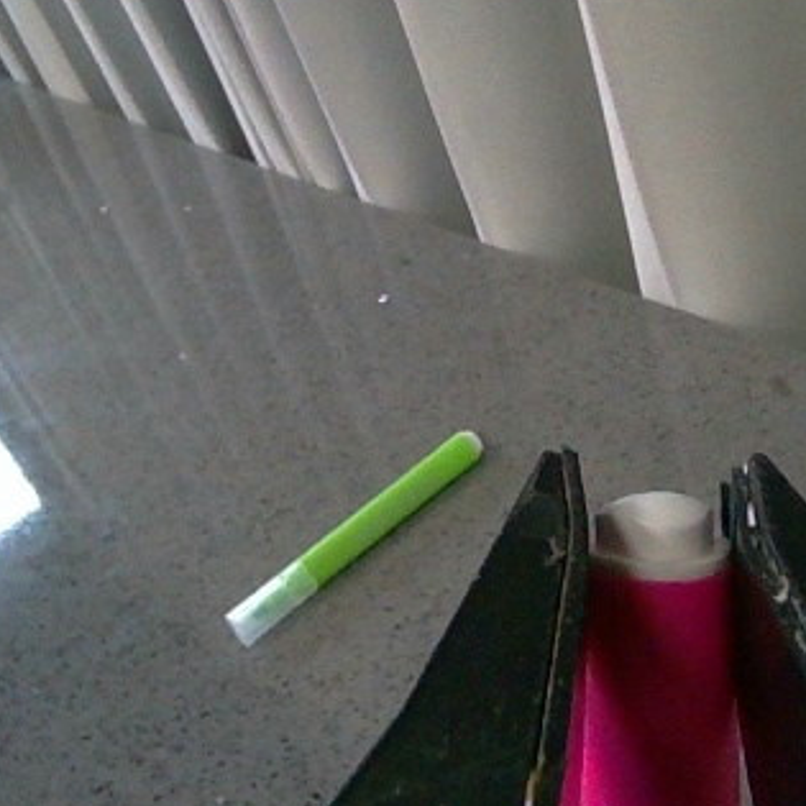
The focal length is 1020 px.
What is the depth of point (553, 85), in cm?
53.3
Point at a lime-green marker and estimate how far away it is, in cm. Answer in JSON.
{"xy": [431, 477], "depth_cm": 45.1}
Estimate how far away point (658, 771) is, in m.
0.092
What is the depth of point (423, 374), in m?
0.536
